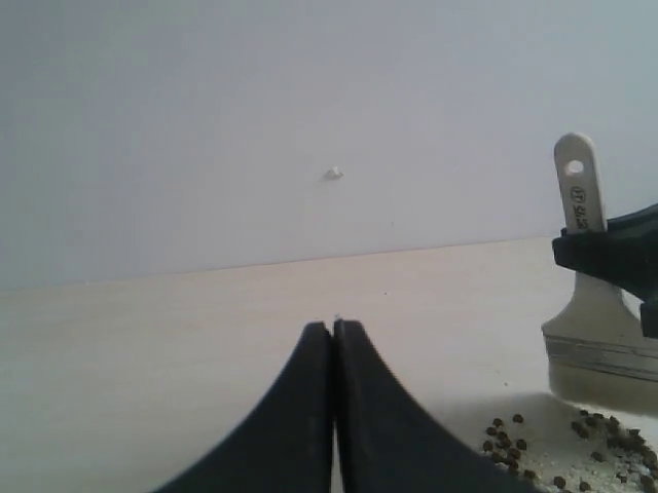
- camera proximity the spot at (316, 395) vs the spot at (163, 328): spot at (316, 395)
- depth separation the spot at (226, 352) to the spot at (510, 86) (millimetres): 135
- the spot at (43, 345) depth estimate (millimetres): 541
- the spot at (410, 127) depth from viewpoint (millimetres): 653
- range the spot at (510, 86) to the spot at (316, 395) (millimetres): 643
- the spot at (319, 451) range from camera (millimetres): 68
